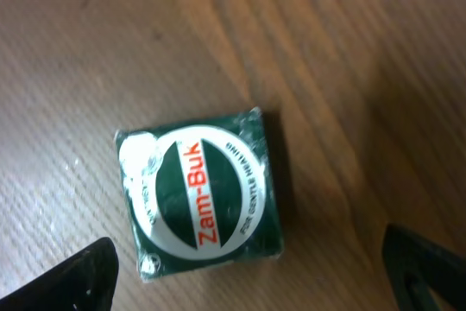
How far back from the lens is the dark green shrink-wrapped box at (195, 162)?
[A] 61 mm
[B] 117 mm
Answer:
[B] 117 mm
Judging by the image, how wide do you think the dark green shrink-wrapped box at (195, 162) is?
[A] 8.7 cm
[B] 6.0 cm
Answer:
[B] 6.0 cm
